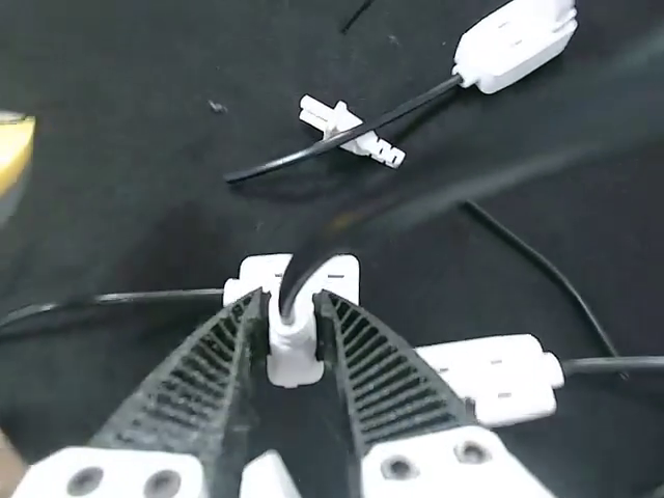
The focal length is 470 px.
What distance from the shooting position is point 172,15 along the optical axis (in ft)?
0.863

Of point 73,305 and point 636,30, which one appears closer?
point 73,305

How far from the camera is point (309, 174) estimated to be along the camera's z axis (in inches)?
8.96

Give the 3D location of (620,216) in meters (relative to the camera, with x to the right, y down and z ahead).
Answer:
(0.131, -0.011, 0.211)

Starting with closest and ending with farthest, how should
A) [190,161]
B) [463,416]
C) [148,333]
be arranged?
[463,416]
[148,333]
[190,161]

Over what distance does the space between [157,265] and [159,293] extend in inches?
0.53

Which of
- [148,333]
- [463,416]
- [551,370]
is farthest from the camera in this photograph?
[148,333]

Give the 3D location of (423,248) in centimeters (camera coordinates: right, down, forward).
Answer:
(4.4, 0.3, 21.3)

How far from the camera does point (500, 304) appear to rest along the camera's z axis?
0.665 feet

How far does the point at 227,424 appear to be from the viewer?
0.280 ft

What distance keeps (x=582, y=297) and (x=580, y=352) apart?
0.076 feet

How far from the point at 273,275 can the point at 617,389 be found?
14.5cm

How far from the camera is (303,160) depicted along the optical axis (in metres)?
0.215

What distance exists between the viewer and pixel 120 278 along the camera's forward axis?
218mm

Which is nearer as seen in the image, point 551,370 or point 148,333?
point 551,370

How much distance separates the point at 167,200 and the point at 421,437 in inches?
7.22

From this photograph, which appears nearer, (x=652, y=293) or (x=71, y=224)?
(x=652, y=293)

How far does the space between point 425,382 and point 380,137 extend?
159 mm

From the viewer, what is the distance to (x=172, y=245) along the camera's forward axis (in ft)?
0.727

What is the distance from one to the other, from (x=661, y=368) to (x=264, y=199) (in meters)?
0.183

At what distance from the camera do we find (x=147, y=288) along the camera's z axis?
21.6cm

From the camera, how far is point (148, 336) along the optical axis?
20.9 cm

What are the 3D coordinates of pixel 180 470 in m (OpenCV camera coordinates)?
(-0.022, 0.035, 0.072)
